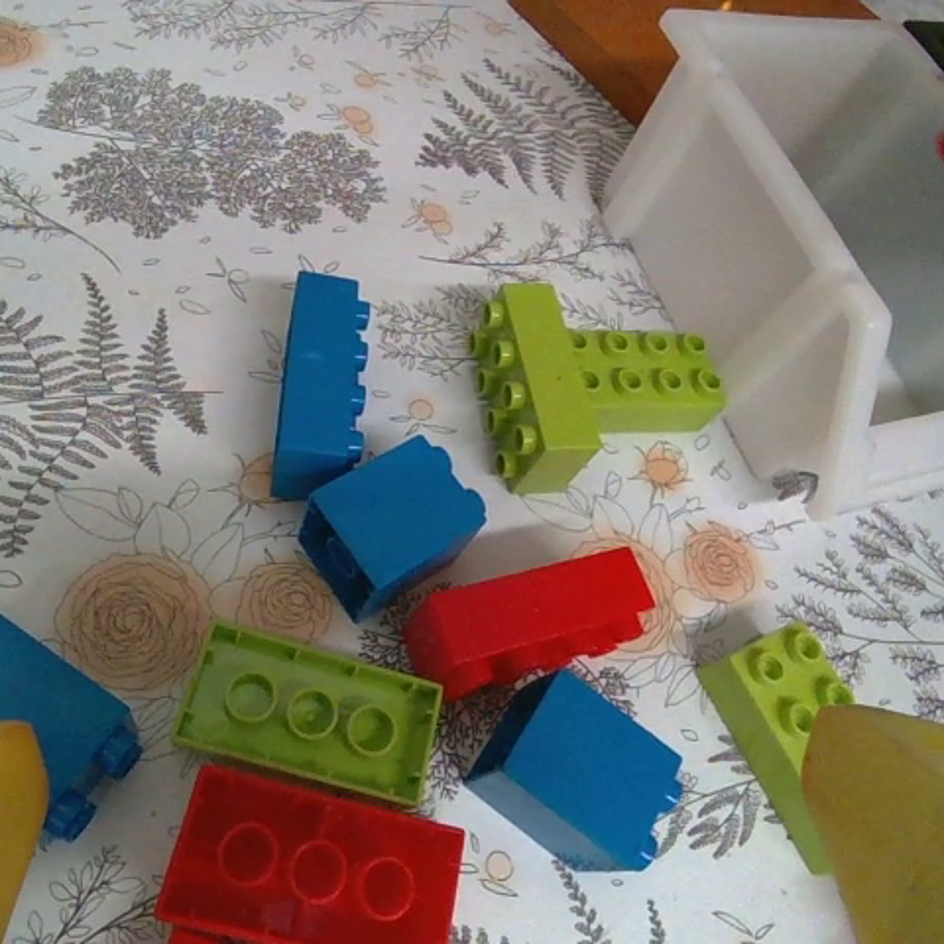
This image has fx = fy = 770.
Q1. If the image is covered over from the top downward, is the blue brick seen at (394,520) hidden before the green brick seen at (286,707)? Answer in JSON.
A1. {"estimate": "yes"}

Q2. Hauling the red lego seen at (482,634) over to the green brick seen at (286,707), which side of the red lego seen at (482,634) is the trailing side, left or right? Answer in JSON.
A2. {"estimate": "right"}

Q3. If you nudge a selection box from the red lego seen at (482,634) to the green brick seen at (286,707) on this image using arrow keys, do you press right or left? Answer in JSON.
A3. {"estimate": "left"}

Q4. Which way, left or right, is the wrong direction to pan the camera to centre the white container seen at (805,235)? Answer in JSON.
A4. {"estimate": "left"}

